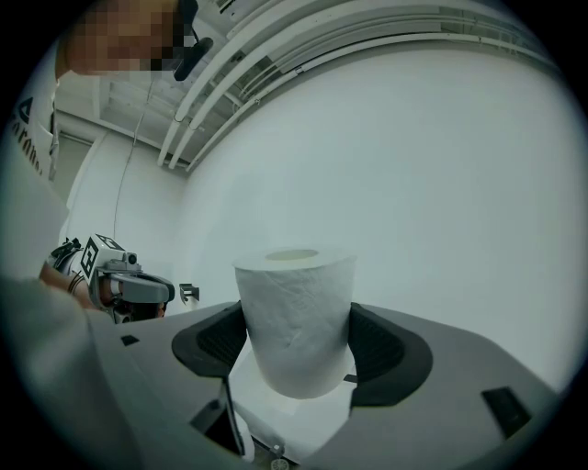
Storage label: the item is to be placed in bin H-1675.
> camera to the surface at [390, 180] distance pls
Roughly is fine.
333 mm.
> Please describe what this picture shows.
The picture shows a gripper holding a white roll in a pale room, with a person and a second device visible at the left.
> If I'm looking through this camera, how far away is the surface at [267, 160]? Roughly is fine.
649 mm.
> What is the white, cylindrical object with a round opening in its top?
A roll of paper
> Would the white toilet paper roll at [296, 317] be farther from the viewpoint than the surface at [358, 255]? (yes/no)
No.
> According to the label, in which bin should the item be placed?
The item should be placed in bin H-1675.
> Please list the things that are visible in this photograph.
A white paper roll, black and grey gripper jaws, a partly visible person, a device bearing a black-and-white marker, pale walls and overhead pipes are visible.
